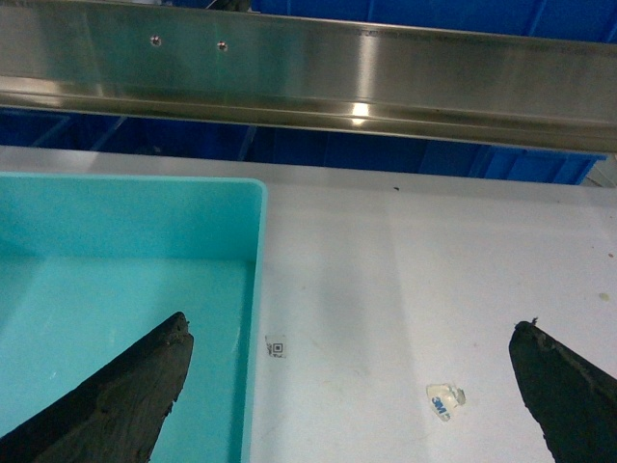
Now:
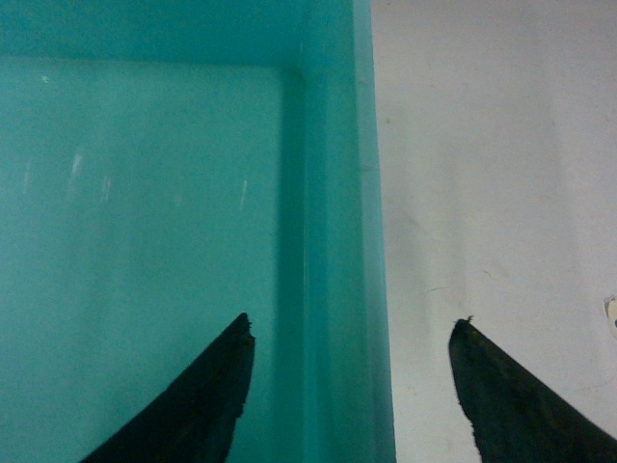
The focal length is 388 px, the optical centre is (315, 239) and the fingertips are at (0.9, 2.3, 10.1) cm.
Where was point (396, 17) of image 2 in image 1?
[311, 230]
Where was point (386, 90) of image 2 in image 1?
[304, 270]
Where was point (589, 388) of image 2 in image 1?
[415, 439]
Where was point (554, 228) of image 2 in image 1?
[398, 344]
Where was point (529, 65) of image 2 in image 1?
[386, 255]
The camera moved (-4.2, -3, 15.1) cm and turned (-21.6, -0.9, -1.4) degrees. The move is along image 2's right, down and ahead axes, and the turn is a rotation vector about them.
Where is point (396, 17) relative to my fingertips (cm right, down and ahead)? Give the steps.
Same point in image 1: (311, 230)
Lens distortion: small
With the camera's turn undone = (311, 230) rotated by (21.6, 0.9, 1.4) degrees = (319, 75)
Disparity in x = 319 - 396 = -77 px
Pixels from centre = 319 - 315 = 4 px
Depth = (focal length * move right - pixels from centre * move ahead) / disparity = (388 * (-4.2) - 4 * 15.1) / (-77) = (-1629.6 - 60.4) / (-77) = -1690 / (-77) = 21.9 cm
Right of the camera = (x - centre x) * depth / focal length = (396 - 315) * 21.9 / 388 = 4.6 cm
Down from the camera = (y - centre y) * depth / focal length = (17 - 239) * 21.9 / 388 = -12.5 cm
Offset = (right, down, depth) - fingertips = (4.6, -12.5, 21.9) - (0.9, 2.3, 10.1) = (3.7, -14.8, 11.8) cm
Would closing now pinch that exact spot? no
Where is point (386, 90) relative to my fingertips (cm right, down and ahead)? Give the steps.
Same point in image 1: (304, 270)
Lens distortion: small
With the camera's turn undone = (304, 270) rotated by (21.6, 0.9, 1.4) degrees = (311, 120)
Disparity in x = 311 - 386 = -75 px
Pixels from centre = 311 - 315 = -4 px
Depth = (focal length * move right - pixels from centre * move ahead) / disparity = (388 * (-4.2) - (-4) * 15.1) / (-75) = (-1629.6 - (-60.4)) / (-75) = -1569.2 / (-75) = 20.9 cm
Right of the camera = (x - centre x) * depth / focal length = (386 - 315) * 20.9 / 388 = 3.8 cm
Down from the camera = (y - centre y) * depth / focal length = (90 - 239) * 20.9 / 388 = -8.0 cm
Offset = (right, down, depth) - fingertips = (3.8, -8.0, 20.9) - (0.9, 2.3, 10.1) = (2.9, -10.3, 10.8) cm
Would closing now pinch that exact spot? no
